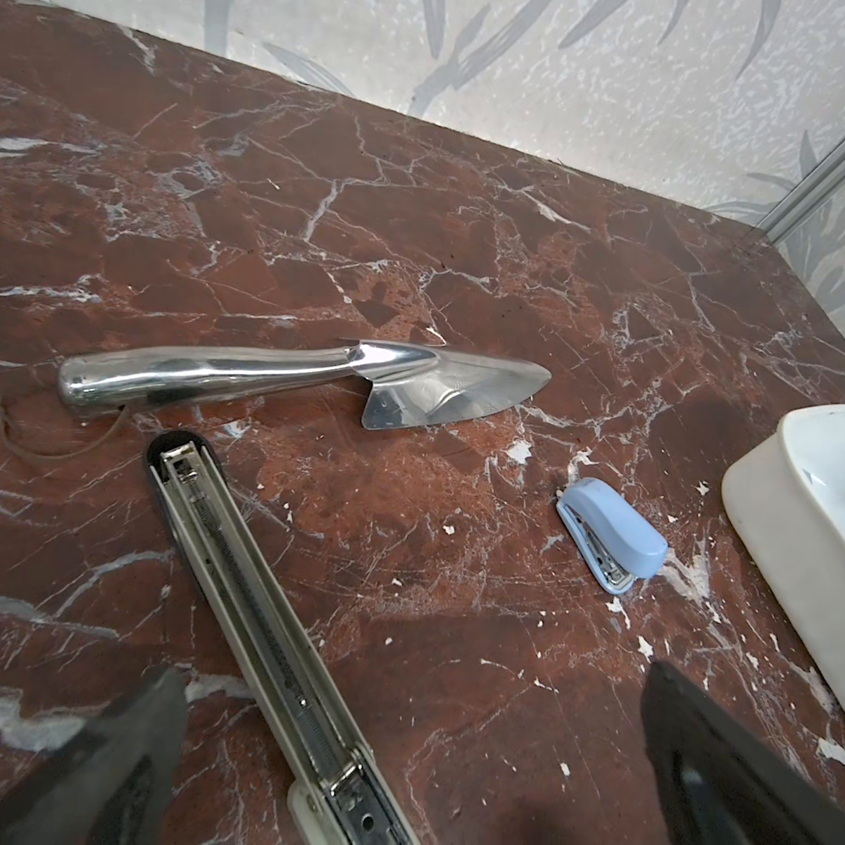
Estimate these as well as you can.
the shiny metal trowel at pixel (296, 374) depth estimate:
24.5 centimeters
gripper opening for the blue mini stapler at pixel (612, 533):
4.0 centimeters
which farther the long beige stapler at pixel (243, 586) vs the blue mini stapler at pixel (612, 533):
the blue mini stapler
